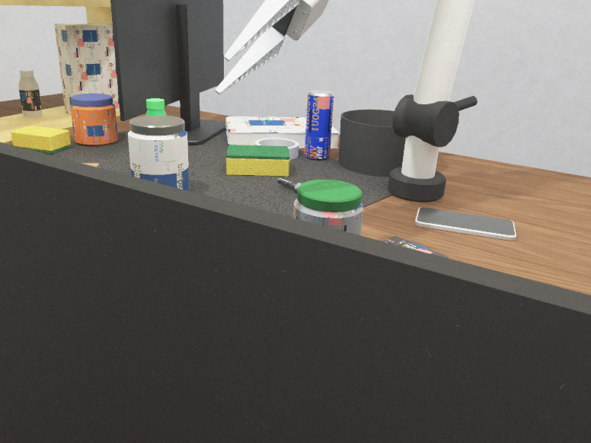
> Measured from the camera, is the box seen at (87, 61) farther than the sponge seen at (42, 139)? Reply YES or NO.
YES
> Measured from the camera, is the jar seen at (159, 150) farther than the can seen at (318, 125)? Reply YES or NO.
NO
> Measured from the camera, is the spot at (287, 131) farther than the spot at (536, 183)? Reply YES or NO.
YES
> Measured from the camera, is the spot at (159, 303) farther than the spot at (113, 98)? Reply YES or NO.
NO
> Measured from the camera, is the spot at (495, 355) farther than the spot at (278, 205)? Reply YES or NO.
NO
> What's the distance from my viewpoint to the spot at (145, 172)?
Approximately 79.5 cm
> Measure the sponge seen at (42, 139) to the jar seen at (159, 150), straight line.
Approximately 37.3 cm
